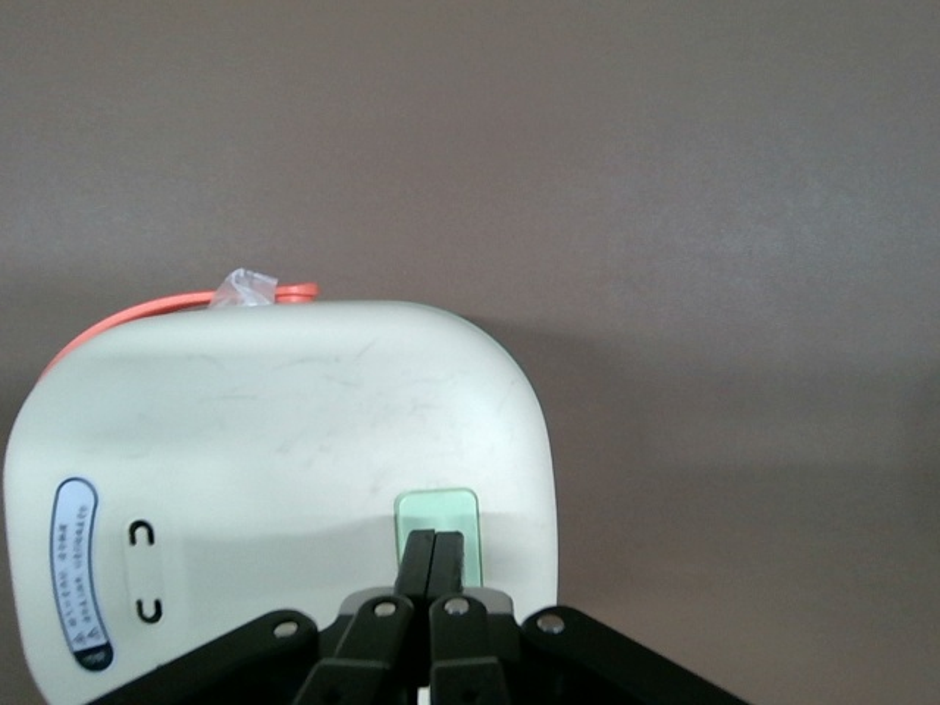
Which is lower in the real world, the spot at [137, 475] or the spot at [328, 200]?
the spot at [328, 200]
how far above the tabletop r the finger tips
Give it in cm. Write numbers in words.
twenty centimetres
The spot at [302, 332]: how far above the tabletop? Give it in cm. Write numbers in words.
eighteen centimetres
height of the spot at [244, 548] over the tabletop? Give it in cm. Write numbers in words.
eighteen centimetres
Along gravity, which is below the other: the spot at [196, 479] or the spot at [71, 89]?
the spot at [71, 89]
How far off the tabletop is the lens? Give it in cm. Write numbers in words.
thirty-five centimetres
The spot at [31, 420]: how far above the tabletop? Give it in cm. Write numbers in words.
eighteen centimetres
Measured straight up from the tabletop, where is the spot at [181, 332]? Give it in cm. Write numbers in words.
seventeen centimetres
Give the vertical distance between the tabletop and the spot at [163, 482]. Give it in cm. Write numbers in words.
eighteen centimetres
